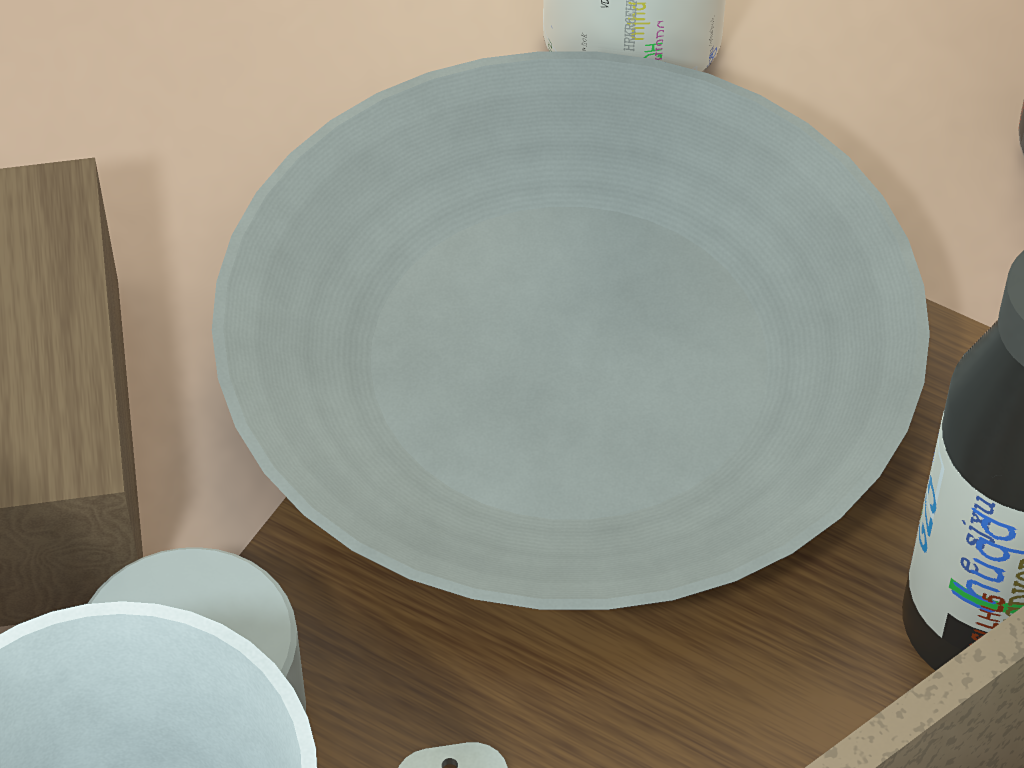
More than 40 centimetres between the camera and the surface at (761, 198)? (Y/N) Y
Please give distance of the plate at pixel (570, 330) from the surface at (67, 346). ~13.9 centimetres
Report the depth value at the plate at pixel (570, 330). ~70.8 centimetres
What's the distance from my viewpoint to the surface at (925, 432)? ~69.2 centimetres
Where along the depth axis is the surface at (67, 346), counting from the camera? ~64.7 centimetres
